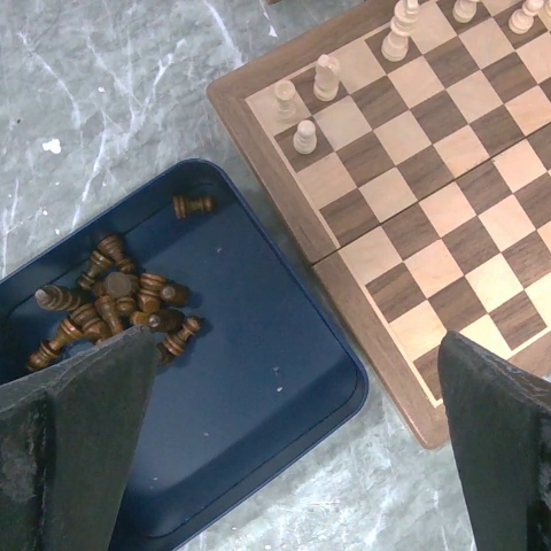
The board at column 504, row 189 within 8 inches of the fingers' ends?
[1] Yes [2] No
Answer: [2]
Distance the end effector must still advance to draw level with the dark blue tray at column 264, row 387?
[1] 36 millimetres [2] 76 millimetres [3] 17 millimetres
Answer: [2]
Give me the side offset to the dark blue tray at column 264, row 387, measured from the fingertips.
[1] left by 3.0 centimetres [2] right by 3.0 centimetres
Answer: [1]
